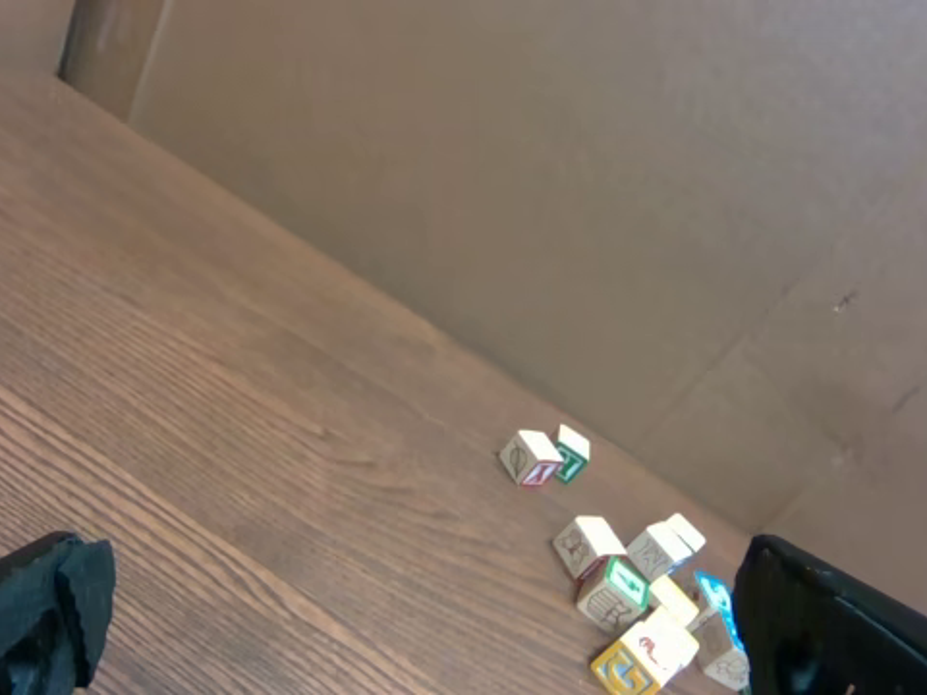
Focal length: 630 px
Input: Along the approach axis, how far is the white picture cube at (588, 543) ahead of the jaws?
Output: 24.3 centimetres
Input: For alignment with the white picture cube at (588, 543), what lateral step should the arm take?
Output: 12.4 centimetres to the right
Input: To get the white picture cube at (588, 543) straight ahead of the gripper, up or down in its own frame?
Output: down
